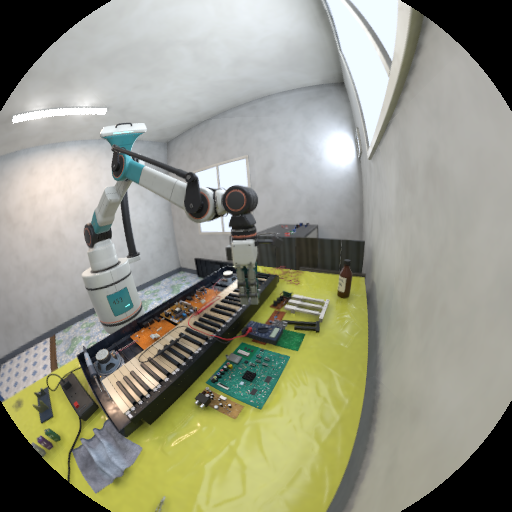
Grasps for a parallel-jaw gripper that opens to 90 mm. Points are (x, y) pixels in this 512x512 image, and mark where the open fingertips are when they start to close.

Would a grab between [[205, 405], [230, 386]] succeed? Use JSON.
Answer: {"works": false, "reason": "finger_hits_object"}

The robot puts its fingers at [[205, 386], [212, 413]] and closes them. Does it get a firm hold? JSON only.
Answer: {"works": true}

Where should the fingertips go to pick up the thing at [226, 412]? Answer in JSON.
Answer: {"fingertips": [[197, 410], [227, 394]]}

